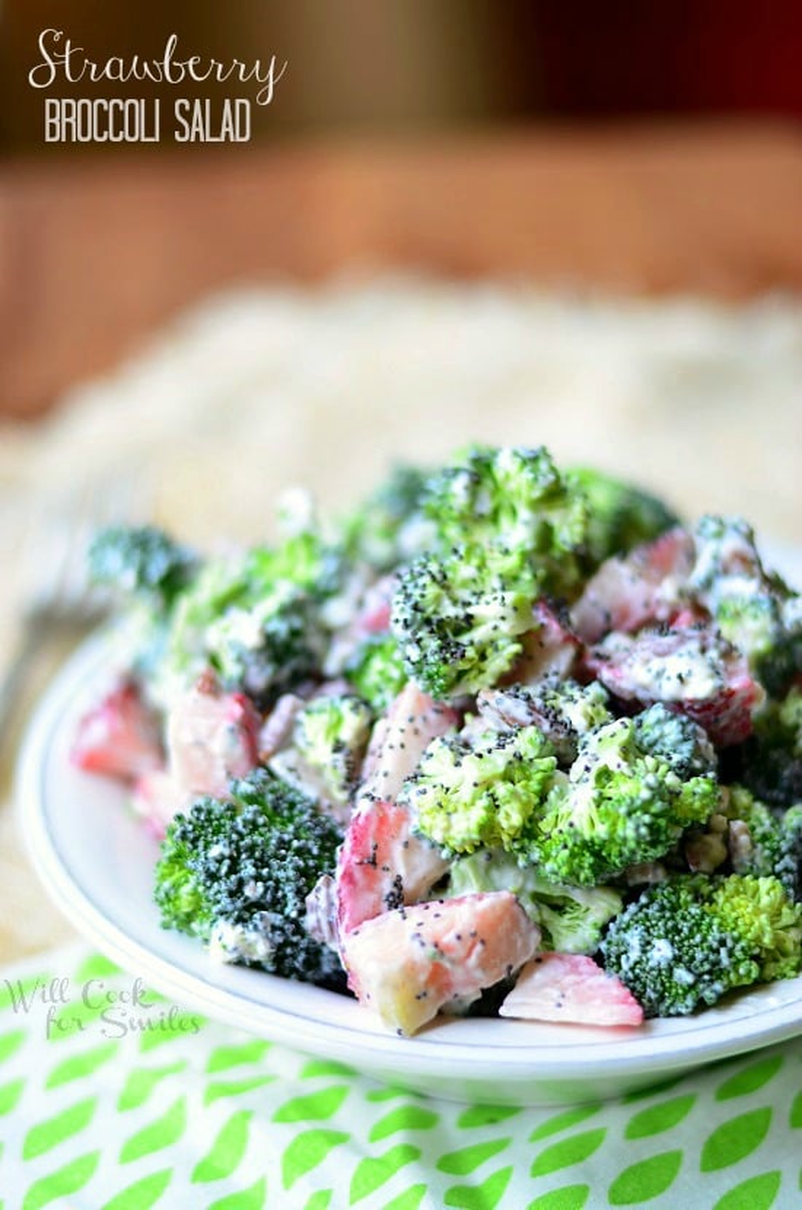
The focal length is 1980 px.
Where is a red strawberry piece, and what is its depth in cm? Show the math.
Location: (570, 993)
Edge pixels: (515, 986), (639, 1005)
Size in the image = sqrt((639 - 515)**2 + (1005 - 986)**2) = 125 px
Real size ~ 2.1 cm
Depth = focal length * real size / size in the image = 1980 * 2.1 / 125 = 33.3 cm
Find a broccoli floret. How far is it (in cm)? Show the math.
Location: (251, 878)
Edge pixels: (222, 799), (289, 977)
Size in the image = sqrt((289 - 222)**2 + (977 - 799)**2) = 190 px
Real size ~ 3.3 cm
Depth = focal length * real size / size in the image = 1980 * 3.3 / 190 = 34.4 cm
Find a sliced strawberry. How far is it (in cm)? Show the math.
Location: (436, 955)
Edge pixels: (349, 984), (531, 922)
Size in the image = sqrt((531 - 349)**2 + (984 - 922)**2) = 192 px
Real size ~ 3.1 cm
Depth = focal length * real size / size in the image = 1980 * 3.1 / 192 = 32.0 cm
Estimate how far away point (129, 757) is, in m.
0.40
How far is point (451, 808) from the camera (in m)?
0.33
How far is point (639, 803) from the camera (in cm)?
32.1
